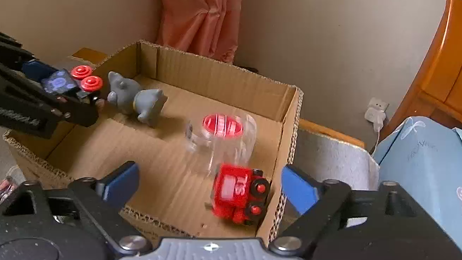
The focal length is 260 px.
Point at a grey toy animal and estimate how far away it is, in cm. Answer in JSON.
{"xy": [137, 100], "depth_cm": 30.2}
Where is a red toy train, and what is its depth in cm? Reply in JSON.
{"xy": [238, 195], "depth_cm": 22.5}
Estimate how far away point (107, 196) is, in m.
0.093
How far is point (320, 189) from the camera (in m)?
0.094
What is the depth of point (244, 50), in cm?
106.3
